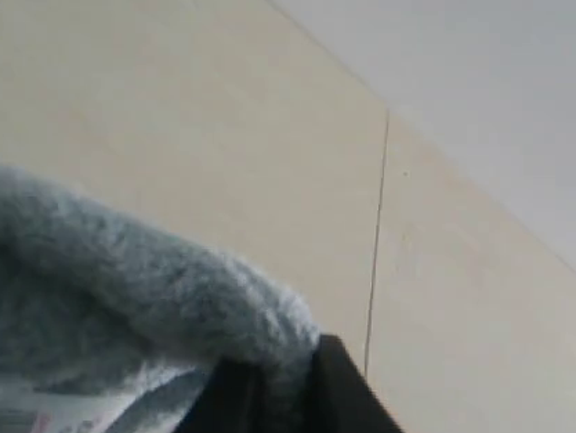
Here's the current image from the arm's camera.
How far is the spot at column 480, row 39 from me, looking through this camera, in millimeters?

About 624 mm.

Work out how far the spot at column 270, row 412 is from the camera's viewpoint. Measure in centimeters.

About 9 cm.

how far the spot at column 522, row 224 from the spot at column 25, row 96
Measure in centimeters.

About 62 cm.

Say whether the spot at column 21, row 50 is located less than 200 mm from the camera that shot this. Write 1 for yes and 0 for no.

0

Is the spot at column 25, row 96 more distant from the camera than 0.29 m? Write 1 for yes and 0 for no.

1

